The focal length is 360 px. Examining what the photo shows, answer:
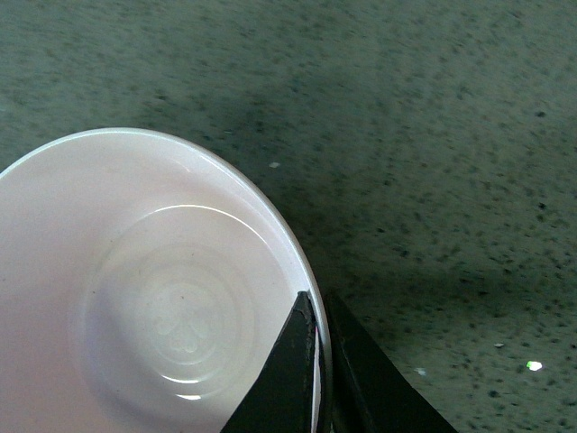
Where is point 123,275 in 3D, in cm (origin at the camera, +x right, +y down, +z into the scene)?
(-6.5, 2.1, 14.0)

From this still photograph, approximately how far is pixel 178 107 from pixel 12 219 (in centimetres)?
8.3

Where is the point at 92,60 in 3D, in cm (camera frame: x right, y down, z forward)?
(-10.3, -8.4, 18.7)

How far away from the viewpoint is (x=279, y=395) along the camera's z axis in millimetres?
63

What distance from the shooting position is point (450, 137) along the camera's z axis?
13.9cm

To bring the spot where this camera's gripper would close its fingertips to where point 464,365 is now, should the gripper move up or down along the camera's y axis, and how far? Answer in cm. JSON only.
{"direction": "down", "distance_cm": 2.7}

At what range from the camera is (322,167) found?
14.6 centimetres

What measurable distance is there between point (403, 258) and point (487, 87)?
3.01 inches

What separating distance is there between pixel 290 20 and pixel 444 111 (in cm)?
8.3

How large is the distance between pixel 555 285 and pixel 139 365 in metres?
0.153

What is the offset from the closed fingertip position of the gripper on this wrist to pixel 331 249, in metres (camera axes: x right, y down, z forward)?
(0.008, -0.012, 0.037)

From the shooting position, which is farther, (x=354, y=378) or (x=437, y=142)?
(x=437, y=142)

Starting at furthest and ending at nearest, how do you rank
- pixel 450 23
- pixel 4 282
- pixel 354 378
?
pixel 450 23, pixel 4 282, pixel 354 378

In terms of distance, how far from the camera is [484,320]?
0.123m

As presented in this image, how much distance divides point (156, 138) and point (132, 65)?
0.118 meters

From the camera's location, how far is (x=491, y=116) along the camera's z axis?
0.451 feet

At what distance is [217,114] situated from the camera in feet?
0.531

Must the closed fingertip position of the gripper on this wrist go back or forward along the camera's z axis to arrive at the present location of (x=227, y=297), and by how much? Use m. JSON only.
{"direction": "forward", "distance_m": 0.030}

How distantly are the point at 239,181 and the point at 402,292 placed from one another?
77mm

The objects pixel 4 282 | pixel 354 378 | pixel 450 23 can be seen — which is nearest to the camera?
pixel 354 378

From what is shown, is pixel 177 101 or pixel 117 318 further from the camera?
pixel 177 101

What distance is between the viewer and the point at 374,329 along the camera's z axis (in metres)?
0.128

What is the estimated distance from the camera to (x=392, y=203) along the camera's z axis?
13.7 cm

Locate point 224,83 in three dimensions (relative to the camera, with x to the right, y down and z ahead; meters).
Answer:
(-0.029, -0.063, 0.165)

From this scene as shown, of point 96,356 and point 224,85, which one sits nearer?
point 96,356

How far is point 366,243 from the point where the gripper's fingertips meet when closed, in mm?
44

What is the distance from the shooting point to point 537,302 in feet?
0.397
